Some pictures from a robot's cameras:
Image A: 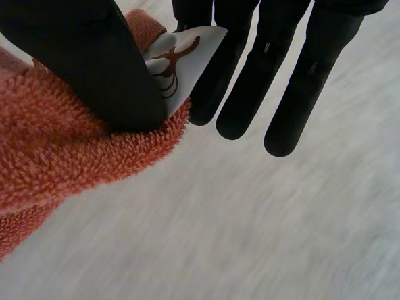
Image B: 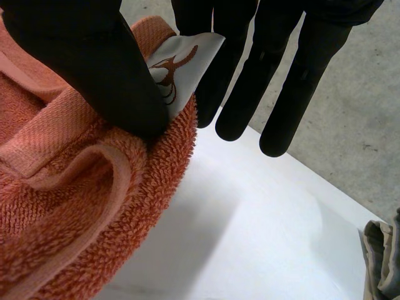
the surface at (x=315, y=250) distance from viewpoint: 26.0 cm.
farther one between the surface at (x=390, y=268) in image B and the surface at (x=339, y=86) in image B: The surface at (x=339, y=86) in image B.
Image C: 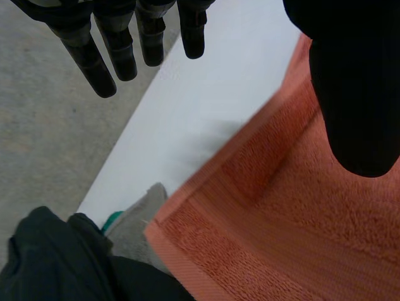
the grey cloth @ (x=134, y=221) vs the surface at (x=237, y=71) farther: The surface at (x=237, y=71).
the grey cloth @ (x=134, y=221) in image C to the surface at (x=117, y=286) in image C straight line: 7.7 cm.
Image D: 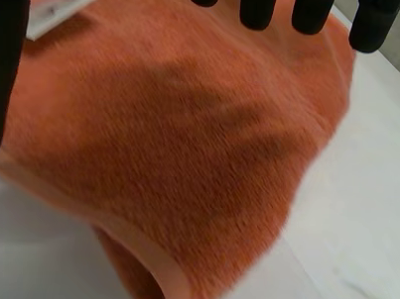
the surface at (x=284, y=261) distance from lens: 22.6 cm.
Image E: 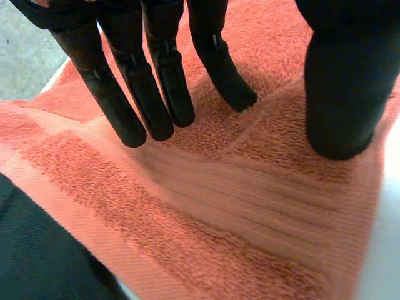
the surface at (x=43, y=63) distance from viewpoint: 55.5 cm.
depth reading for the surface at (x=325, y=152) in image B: 53.9 cm.
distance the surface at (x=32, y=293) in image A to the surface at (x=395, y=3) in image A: 93.4 cm.
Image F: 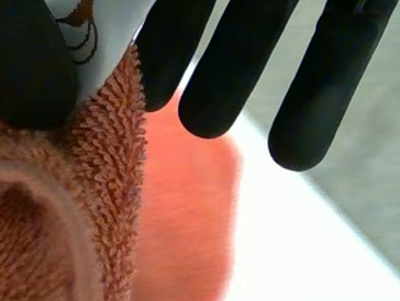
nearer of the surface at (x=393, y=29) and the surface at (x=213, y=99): The surface at (x=213, y=99).
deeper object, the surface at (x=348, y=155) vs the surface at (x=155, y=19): The surface at (x=348, y=155).
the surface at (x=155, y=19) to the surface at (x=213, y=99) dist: 2.5 cm.
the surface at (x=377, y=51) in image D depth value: 67.3 cm.
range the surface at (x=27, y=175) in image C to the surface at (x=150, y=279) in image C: 38.6 cm.
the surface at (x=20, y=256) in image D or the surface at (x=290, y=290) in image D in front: The surface at (x=20, y=256) in image D.
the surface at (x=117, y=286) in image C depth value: 18.7 cm.
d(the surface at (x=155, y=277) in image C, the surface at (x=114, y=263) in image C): 5.0 cm.
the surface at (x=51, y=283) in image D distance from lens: 17.1 cm.
